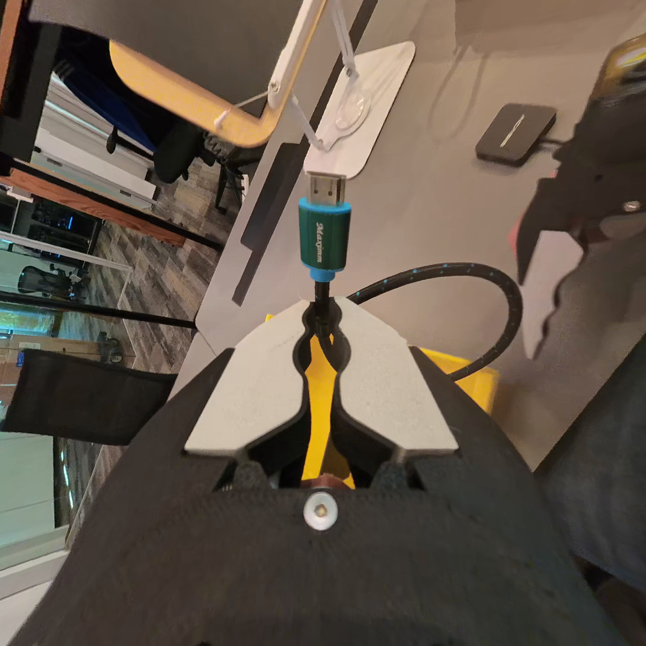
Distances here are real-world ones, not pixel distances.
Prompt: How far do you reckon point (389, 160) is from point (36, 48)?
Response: 1569 millimetres

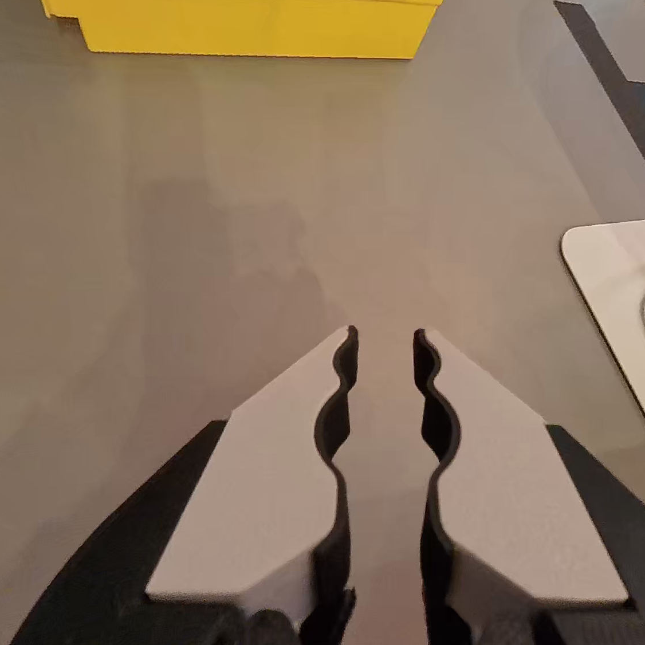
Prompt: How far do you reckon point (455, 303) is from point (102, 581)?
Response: 300 millimetres

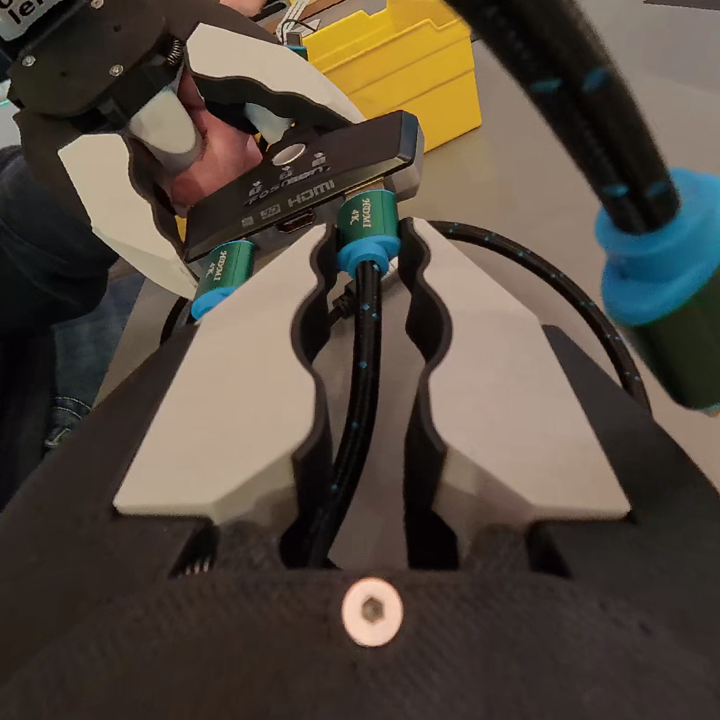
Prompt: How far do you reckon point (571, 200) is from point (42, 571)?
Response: 307 millimetres

